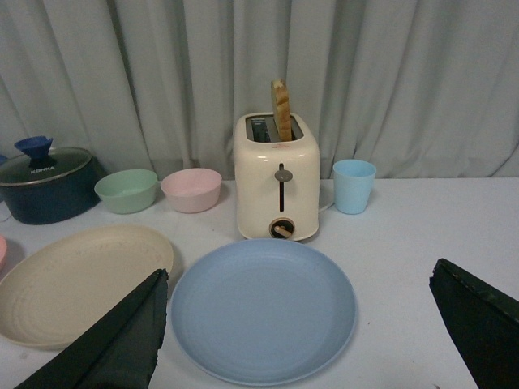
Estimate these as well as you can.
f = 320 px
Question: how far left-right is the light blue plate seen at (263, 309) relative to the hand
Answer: left 0.4 cm

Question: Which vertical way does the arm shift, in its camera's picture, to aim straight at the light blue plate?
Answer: down

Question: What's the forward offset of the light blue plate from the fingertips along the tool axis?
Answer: around 20.6 cm

